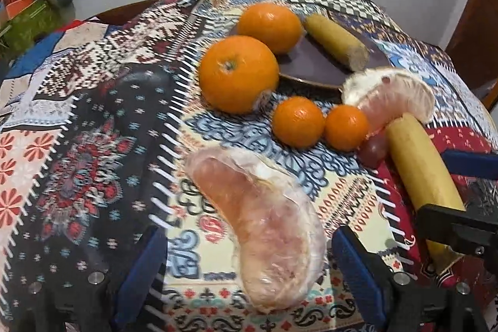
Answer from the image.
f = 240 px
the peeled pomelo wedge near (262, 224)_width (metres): 0.04
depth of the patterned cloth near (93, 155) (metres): 0.15
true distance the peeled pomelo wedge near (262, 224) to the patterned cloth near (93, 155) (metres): 0.13
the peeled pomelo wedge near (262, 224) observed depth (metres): 0.12
